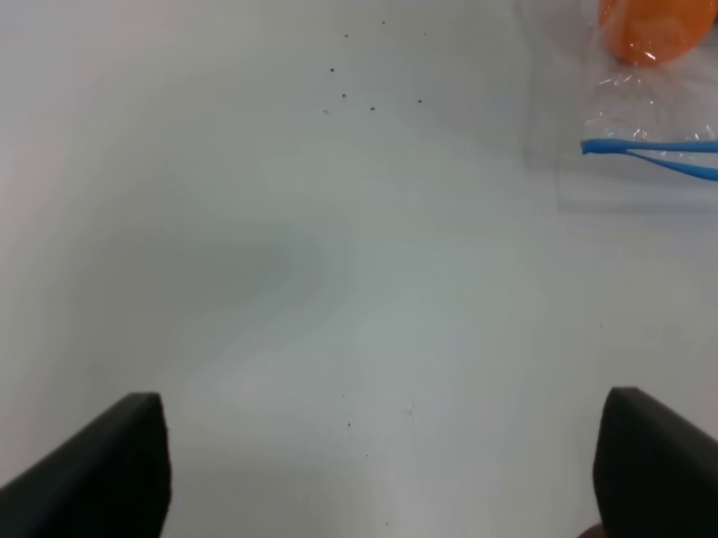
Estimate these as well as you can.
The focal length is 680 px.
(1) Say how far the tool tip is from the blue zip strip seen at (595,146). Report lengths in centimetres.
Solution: about 20.2cm
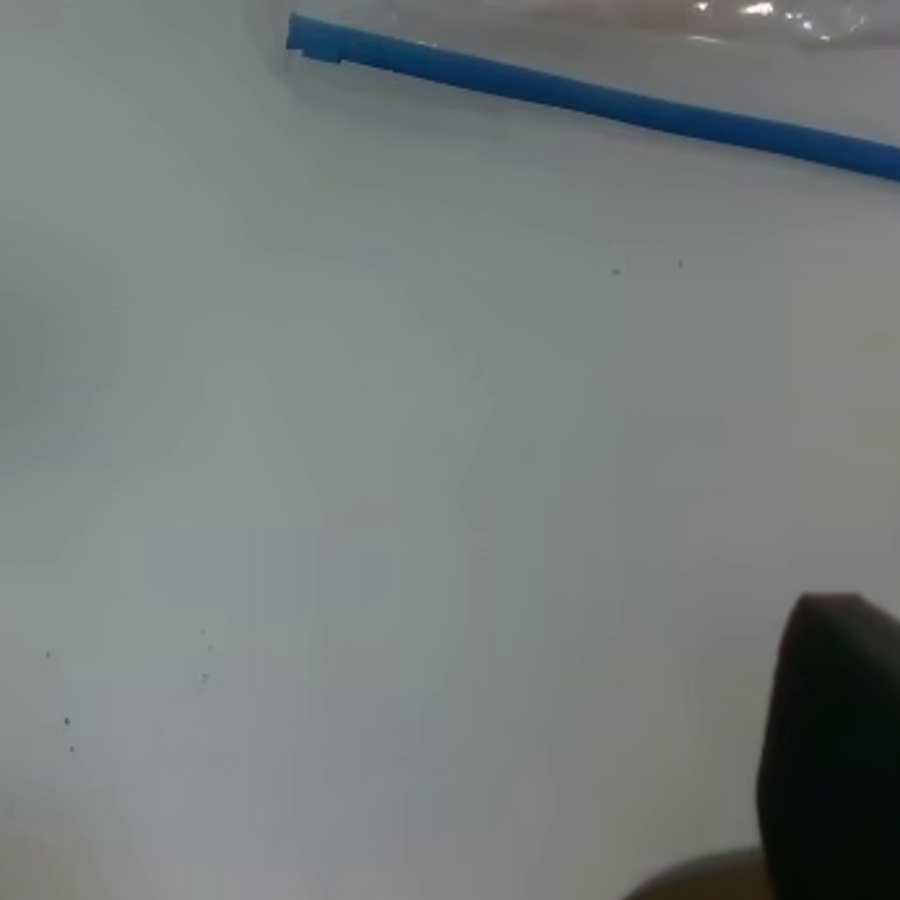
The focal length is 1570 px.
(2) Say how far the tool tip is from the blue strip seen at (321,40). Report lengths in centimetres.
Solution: about 18.7cm
